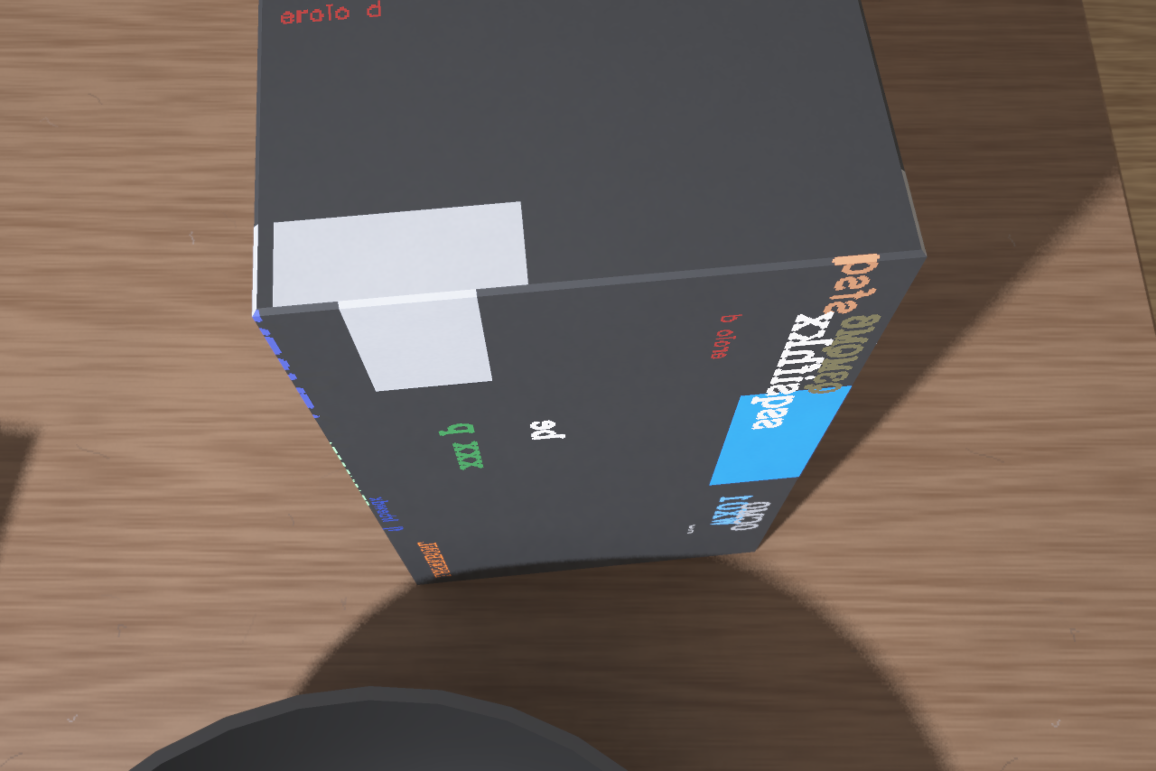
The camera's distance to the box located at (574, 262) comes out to 0.152 m.
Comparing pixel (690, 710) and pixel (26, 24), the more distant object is pixel (26, 24).
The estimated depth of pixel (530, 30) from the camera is 0.168 m.
